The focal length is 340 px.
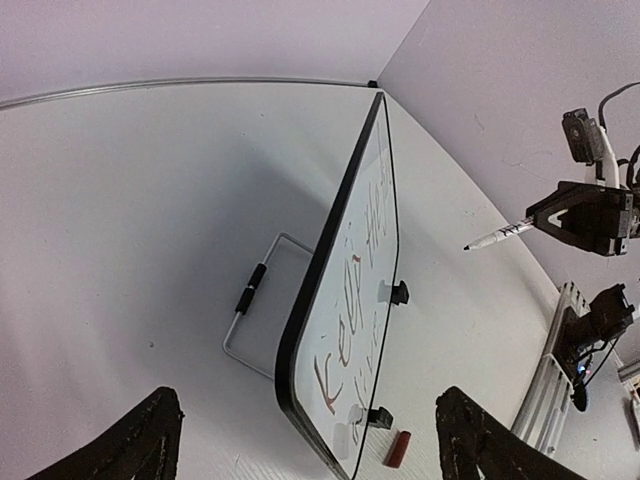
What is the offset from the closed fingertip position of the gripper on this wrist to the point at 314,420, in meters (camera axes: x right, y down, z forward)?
(0.001, 0.024, 0.031)

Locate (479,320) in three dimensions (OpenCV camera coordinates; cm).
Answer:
(25.2, 13.0, 45.8)

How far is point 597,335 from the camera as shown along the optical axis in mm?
458

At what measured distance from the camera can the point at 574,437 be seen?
38.2 cm

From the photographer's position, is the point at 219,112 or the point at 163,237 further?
the point at 219,112

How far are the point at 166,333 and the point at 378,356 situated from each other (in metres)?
0.20

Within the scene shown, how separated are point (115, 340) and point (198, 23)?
488 millimetres

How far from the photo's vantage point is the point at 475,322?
17.68 inches

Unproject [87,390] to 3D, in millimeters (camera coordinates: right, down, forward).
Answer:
(-172, 121, 204)

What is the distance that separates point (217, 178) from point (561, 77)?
0.74m

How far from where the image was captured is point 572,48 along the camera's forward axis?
51.5 cm

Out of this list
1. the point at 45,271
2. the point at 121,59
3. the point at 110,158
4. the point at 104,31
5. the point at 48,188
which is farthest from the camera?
the point at 121,59

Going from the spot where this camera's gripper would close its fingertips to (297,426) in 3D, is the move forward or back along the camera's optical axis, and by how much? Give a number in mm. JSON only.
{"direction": "forward", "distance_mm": 21}

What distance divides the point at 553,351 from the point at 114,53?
2.928ft

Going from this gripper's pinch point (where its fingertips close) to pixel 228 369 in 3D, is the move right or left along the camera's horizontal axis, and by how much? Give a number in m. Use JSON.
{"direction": "left", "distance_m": 0.071}

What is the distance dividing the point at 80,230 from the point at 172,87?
30.1 centimetres

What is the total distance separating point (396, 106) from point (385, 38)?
18.6 centimetres

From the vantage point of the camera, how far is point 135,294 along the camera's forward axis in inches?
10.65

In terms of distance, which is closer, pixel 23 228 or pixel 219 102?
pixel 23 228

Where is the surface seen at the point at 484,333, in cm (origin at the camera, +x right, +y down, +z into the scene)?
(25.7, 14.8, 44.6)

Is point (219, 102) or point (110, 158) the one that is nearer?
point (110, 158)

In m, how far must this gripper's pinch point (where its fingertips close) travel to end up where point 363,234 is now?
0.13

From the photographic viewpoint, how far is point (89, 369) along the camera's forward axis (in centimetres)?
21.4

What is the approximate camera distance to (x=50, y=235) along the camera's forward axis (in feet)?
0.86

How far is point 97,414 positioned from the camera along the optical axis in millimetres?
197

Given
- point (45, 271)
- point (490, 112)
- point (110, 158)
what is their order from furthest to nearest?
point (490, 112)
point (110, 158)
point (45, 271)

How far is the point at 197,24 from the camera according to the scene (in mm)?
465
